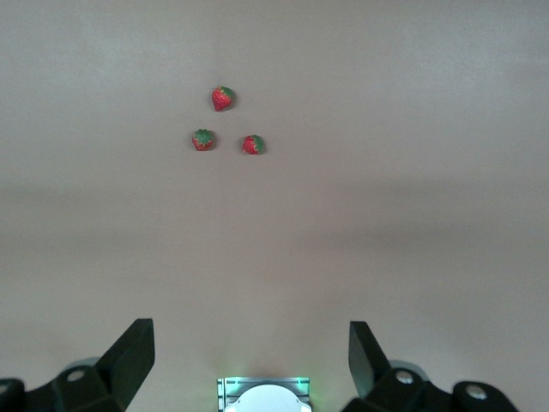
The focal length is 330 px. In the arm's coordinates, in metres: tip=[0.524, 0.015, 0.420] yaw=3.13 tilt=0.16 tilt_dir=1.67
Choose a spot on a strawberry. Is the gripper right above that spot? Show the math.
Strawberry: pixel (221, 96)
Spot straight below the gripper: (263, 175)
Offset right in the image ≈ -0.061 m
Offset up in the image ≈ 0.129 m
Image right, in the arm's axes = (cos(yaw), sin(yaw)) = (cos(3.13), sin(3.13)) = (-1.000, 0.012)
Image up, in the arm's axes = (-sin(yaw), cos(yaw)) = (-0.012, -1.000)
Move = offset right × image right + offset up × image up = -0.061 × (-1.000, 0.012) + 0.129 × (-0.012, -1.000) = (0.059, -0.130) m
Goal = tip + move = (0.524, 0.015) + (0.059, -0.130) = (0.583, -0.115) m
Length of the move = √(0.059² + (-0.130)²) = 0.143 m
Lined up (within 0.02 m)? 0.143 ≥ 0.02, so no
